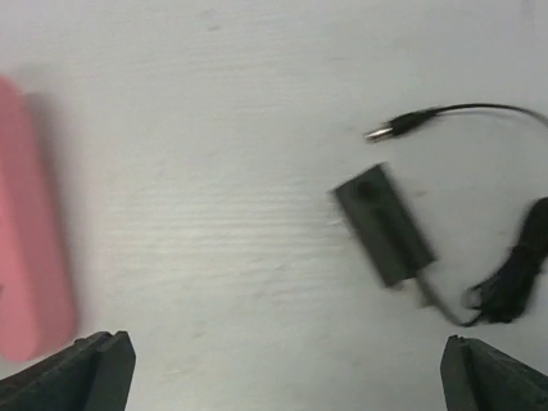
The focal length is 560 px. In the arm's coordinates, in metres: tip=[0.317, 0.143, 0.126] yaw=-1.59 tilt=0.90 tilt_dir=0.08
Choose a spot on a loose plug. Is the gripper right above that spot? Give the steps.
Loose plug: pixel (381, 224)
Going straight down, the gripper lands at: (317, 318)
Offset right in the image: about 0.029 m
Offset up in the image: about 0.042 m
Image right, in the arm's axes = (cos(yaw), sin(yaw)) = (cos(-1.59), sin(-1.59)) = (-0.019, -1.000)
Image up, in the arm's axes = (-sin(yaw), cos(yaw)) = (1.000, -0.019)
Move = offset right * image right + offset up * image up = 0.029 * (-0.019, -1.000) + 0.042 * (1.000, -0.019) = (0.041, -0.030) m
Target = tip + move = (0.317, 0.143) + (0.041, -0.030) = (0.358, 0.113) m
Length of the move = sqrt(0.041^2 + (-0.030)^2) = 0.051 m
Lined up (within 0.02 m)? 0.051 >= 0.02, so no
